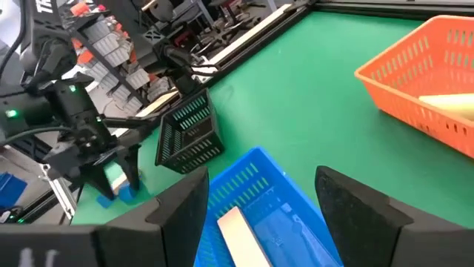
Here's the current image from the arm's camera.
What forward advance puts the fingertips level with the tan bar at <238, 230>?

0.099 m

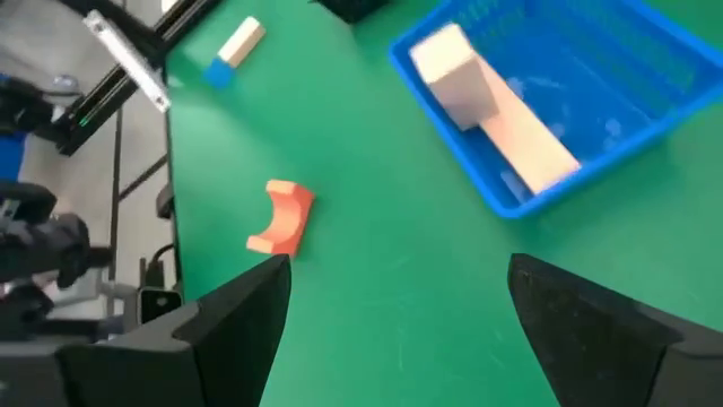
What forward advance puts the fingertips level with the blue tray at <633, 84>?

0.117 m

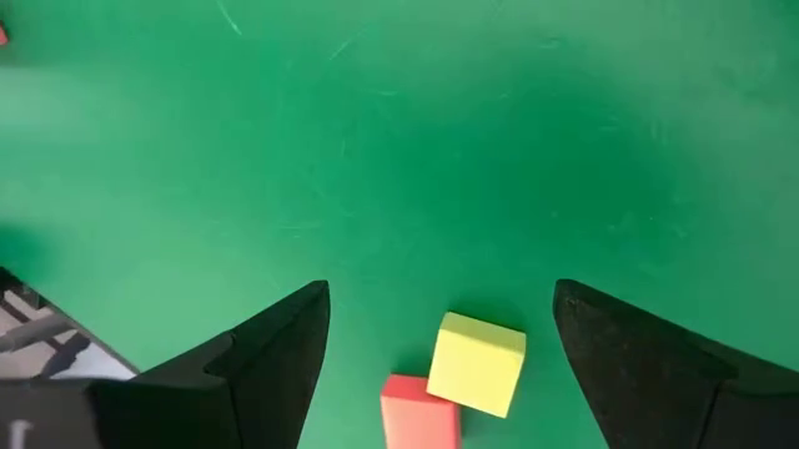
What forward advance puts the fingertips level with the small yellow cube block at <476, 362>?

0.024 m

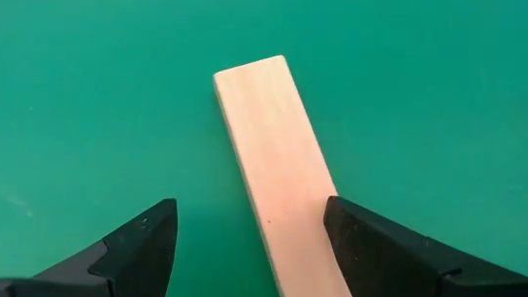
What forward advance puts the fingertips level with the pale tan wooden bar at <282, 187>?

0.012 m

